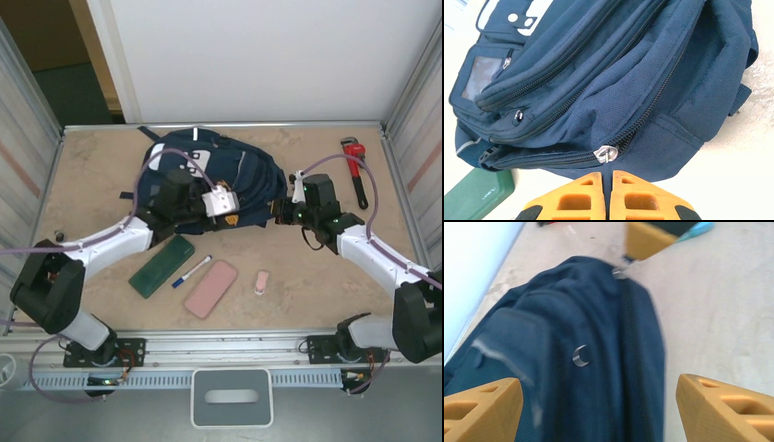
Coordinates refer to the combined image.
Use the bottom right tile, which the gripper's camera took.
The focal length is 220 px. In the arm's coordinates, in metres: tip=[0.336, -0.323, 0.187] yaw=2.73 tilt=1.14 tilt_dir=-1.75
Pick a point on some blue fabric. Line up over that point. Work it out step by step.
Blue fabric: pixel (586, 357)
Where the gripper would land: (672, 430)
Gap right in the picture ≈ -0.037 m
Gap up in the picture ≈ 0.040 m
Picture right, in the arm's axes = (cos(yaw), sin(yaw)) = (cos(2.73), sin(2.73)) = (-0.916, 0.400)
Picture up, in the arm's axes = (-sin(yaw), cos(yaw)) = (-0.400, -0.916)
Move = gap right × picture right + gap up × picture up = -0.037 × (-0.916, 0.400) + 0.040 × (-0.400, -0.916) = (0.018, -0.051) m
Target = tip + move = (0.336, -0.323) + (0.018, -0.051) = (0.354, -0.374) m
Length of the move = √(0.018² + (-0.051)²) = 0.054 m
Lined up to begin with (within 0.02 m)? 0.054 ≥ 0.02, so no
